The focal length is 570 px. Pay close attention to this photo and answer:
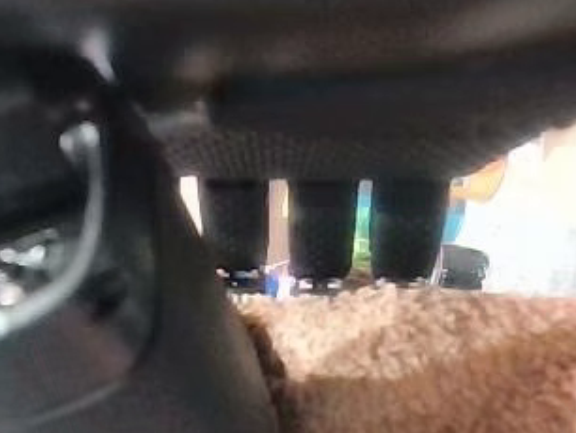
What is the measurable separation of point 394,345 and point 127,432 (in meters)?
0.048

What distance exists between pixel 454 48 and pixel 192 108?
2.6 centimetres

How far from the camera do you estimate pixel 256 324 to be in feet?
0.335

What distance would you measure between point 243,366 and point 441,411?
0.120 ft

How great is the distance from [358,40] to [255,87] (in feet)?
0.036

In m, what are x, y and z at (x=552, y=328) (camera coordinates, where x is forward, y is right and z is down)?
(0.092, 0.043, 0.018)

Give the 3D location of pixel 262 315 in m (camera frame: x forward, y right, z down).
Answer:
(0.103, -0.005, 0.018)

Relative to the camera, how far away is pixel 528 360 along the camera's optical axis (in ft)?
0.294

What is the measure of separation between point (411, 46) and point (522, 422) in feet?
0.202

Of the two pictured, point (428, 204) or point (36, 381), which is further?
point (428, 204)

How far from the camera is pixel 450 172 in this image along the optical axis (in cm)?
9.3

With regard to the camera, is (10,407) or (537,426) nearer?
(10,407)

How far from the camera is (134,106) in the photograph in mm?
57

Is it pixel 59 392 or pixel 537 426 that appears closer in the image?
pixel 59 392

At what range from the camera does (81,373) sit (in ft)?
0.173

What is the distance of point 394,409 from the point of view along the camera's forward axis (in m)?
0.088

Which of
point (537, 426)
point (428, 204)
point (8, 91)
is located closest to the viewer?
point (8, 91)

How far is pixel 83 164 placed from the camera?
0.167ft

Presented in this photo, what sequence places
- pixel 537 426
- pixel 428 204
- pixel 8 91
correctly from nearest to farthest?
pixel 8 91 → pixel 537 426 → pixel 428 204

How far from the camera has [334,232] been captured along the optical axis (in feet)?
0.435

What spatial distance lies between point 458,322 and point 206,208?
6.3 cm

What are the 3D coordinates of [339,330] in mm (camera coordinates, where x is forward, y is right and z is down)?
(95, 9, 19)

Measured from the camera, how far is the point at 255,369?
0.076m
